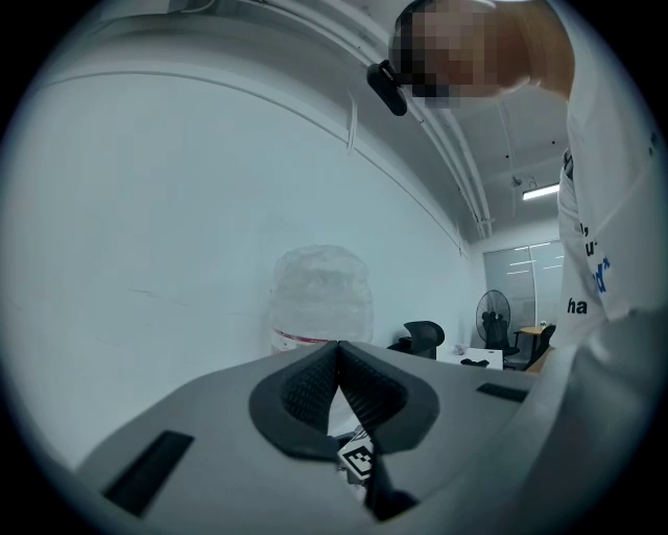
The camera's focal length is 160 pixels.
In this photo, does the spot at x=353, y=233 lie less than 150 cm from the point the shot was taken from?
yes
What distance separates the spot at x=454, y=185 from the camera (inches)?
75.2 in
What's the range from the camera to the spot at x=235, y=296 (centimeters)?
39.0 cm
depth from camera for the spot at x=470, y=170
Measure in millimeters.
1322 mm
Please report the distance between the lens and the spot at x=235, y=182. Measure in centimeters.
42.4 cm
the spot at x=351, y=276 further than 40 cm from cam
no
